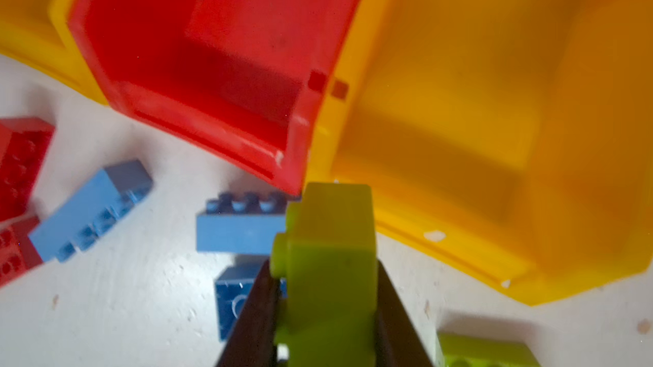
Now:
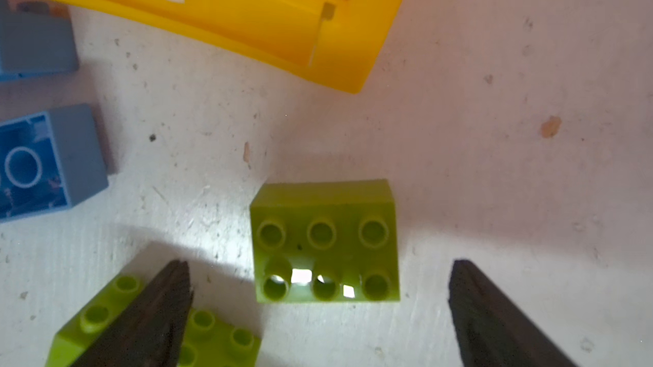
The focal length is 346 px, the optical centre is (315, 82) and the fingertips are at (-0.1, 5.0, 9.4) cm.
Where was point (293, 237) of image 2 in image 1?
out of view
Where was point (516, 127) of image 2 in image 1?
[619, 322]
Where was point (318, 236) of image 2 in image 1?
out of view
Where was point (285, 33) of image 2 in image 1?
[497, 271]
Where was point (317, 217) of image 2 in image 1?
out of view
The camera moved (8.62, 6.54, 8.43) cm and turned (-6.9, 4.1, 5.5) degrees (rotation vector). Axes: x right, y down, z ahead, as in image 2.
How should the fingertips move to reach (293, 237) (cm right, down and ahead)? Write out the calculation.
In image 1: out of view, so can't triangulate
Depth ~ 11.4 cm
Right of the camera ~ -0.7 cm
Down from the camera ~ 4.8 cm
Offset = (right, down, depth) - fingertips = (-0.7, 4.8, 11.4) - (-0.1, 5.0, 9.4) = (-0.6, -0.2, 2.0) cm
If I closed now, would that point be between the fingertips? no
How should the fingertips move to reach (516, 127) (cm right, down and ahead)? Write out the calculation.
In image 1: (619, 322)
Lens distortion: small, but non-square pixels can throw off triangulation
Depth ~ 12.3 cm
Right of the camera = (x - centre x) * depth / focal length = (516 - 315) * 12.3 / 346 = 7.1 cm
Down from the camera = (y - centre y) * depth / focal length = (127 - 82) * 12.3 / 346 = 1.6 cm
Offset = (right, down, depth) - fingertips = (7.1, 1.6, 12.3) - (-0.1, 5.0, 9.4) = (7.2, -3.4, 2.9) cm
If I closed now, would that point be between the fingertips? no
